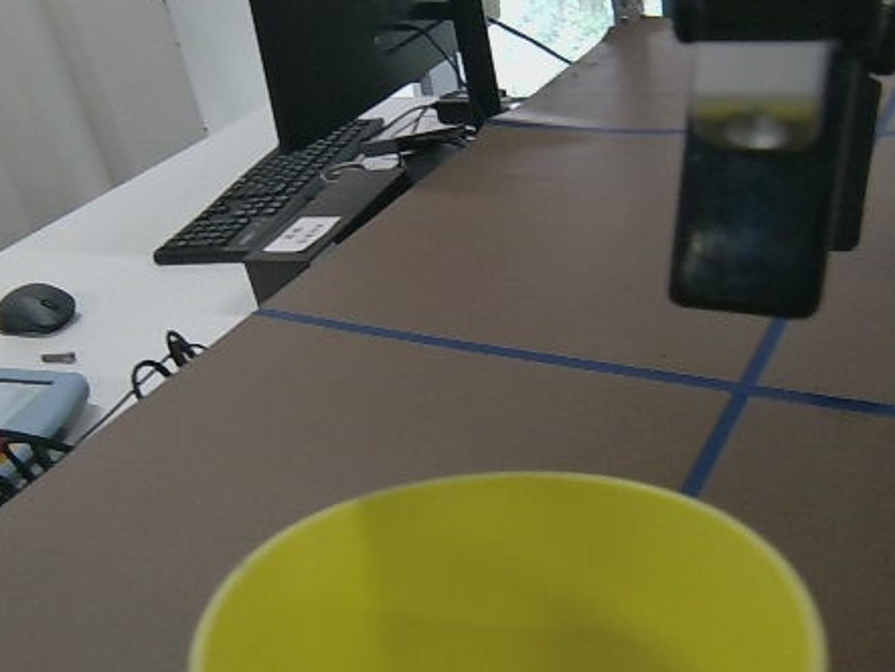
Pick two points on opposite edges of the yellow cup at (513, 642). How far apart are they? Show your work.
Real size ≈ 7.4 cm
Edges: (193, 642), (823, 642)
Size in the image = 823 − 193 = 630 px
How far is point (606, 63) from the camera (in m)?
1.221
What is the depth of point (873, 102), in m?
0.262
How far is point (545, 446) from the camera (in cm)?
56.4
